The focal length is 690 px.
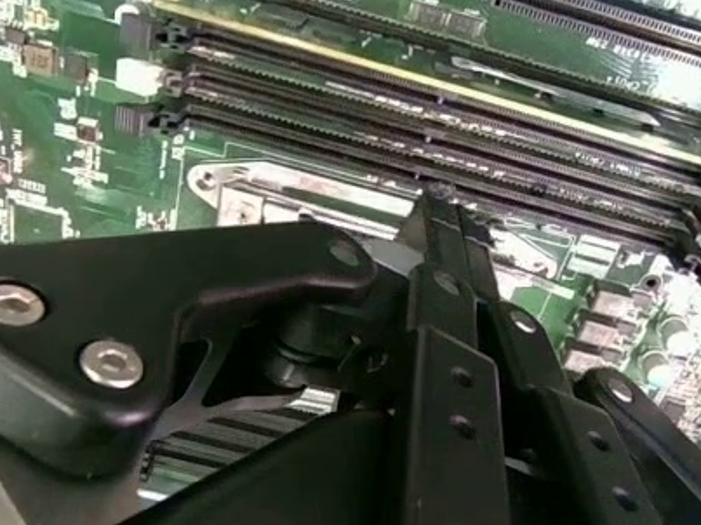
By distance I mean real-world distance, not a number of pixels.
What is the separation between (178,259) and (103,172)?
0.110 m

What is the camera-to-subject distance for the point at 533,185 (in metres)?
0.178

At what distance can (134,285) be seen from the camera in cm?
8.4

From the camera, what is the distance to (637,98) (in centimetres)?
16.1

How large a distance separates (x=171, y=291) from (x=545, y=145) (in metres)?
0.116

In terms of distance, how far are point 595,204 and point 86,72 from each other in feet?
0.439

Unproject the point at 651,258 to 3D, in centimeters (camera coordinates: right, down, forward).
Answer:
(8.3, -0.1, 18.5)

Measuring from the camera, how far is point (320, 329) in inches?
4.19

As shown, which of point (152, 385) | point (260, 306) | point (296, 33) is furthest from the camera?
point (296, 33)

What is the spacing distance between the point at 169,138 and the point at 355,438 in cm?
12.4

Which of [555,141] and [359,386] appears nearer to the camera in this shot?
[359,386]

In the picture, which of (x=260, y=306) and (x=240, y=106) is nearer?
(x=260, y=306)

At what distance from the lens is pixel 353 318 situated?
108mm

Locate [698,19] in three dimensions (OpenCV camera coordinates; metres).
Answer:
(0.079, -0.055, 0.152)

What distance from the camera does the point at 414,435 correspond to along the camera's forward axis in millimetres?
76

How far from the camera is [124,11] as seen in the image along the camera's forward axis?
151 millimetres

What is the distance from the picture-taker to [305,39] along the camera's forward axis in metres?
0.137

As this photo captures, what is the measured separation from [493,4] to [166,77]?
0.245 ft

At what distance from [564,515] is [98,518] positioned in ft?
0.170

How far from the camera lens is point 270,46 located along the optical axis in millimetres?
165

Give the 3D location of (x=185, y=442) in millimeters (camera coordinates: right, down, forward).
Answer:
(-55, 61, 233)

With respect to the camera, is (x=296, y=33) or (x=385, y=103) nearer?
(x=296, y=33)

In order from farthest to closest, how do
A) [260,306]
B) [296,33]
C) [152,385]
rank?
[296,33] > [260,306] > [152,385]
